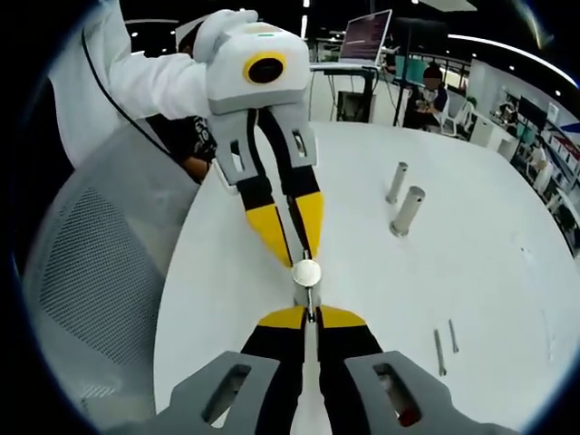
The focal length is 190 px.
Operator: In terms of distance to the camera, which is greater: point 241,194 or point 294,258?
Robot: point 294,258
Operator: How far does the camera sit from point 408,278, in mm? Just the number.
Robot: 178
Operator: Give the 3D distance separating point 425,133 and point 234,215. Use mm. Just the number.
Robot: 615
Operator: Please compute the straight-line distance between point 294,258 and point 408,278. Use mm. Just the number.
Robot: 126
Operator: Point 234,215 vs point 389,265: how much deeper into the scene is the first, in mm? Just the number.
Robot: 55
